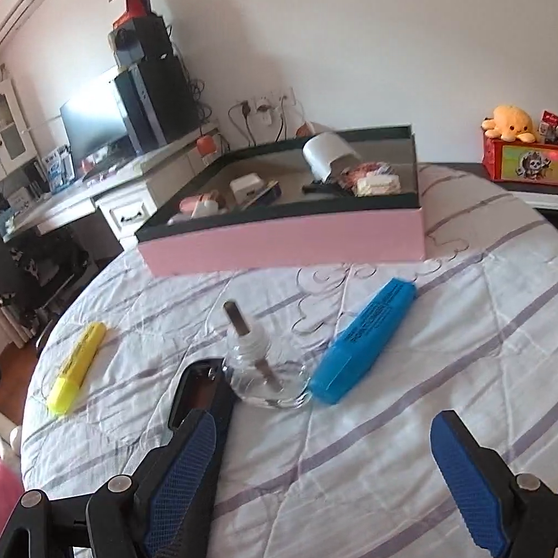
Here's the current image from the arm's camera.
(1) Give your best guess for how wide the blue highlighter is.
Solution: ~2.5cm
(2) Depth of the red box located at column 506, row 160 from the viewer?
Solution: ~93.6cm
